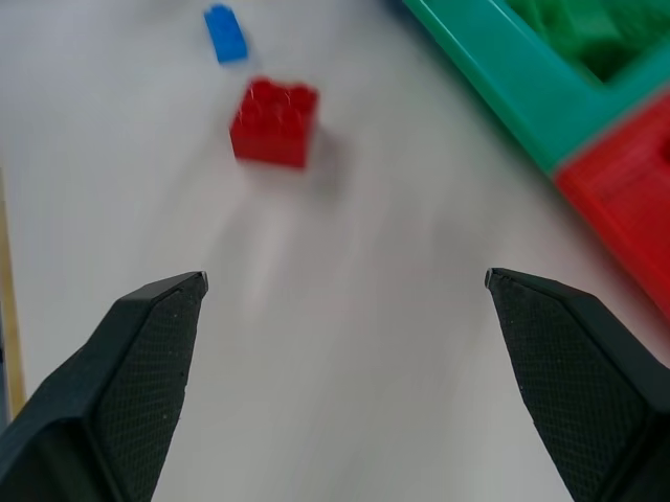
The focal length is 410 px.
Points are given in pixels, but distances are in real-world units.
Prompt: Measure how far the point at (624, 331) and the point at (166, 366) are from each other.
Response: 0.080 m

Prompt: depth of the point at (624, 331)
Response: 0.068 m

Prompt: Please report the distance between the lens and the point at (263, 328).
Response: 0.151 m

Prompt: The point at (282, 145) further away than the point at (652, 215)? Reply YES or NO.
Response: YES

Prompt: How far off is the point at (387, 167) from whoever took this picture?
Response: 0.189 m

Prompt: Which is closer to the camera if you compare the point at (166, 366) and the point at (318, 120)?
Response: The point at (166, 366)

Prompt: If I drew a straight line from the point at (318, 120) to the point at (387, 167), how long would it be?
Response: 0.043 m

